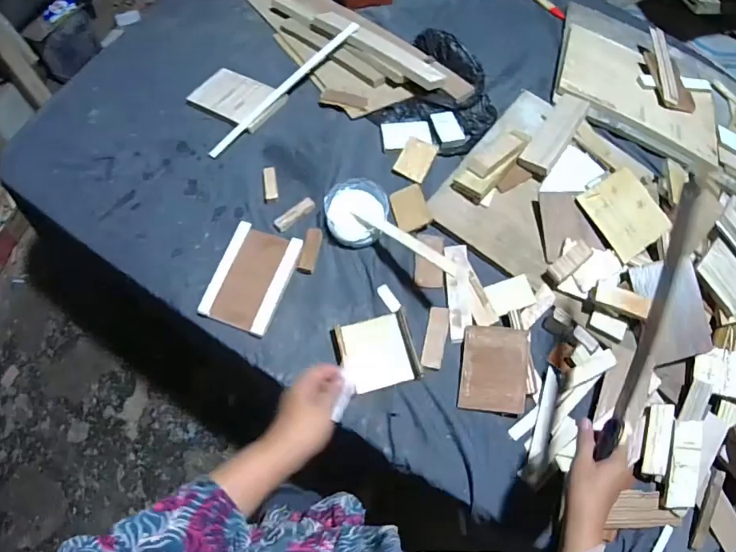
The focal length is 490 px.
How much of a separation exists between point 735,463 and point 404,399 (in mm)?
523

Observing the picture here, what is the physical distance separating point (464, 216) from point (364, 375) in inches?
11.07

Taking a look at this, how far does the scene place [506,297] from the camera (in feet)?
2.196

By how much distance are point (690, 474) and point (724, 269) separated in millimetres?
315

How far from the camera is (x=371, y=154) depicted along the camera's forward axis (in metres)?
0.802

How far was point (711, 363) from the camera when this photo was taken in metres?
0.592

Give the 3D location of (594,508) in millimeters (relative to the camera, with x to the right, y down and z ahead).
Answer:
(223, 213, 396)

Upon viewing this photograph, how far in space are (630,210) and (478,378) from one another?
0.353 m

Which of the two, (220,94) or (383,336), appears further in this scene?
(220,94)

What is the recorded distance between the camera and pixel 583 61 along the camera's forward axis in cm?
86.8

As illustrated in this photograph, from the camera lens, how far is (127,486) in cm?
125.5

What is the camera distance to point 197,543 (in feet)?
1.115

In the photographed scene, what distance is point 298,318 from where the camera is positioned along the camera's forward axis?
0.678 metres

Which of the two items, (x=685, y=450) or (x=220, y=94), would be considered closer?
(x=685, y=450)

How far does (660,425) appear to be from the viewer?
0.570 m

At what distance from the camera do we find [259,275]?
0.693 m

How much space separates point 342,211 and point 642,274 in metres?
0.453

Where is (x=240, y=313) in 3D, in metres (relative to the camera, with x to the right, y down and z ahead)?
(-0.177, 0.051, 0.668)

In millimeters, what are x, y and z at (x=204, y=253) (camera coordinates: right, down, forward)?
(-248, -38, 723)

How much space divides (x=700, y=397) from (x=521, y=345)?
0.291m
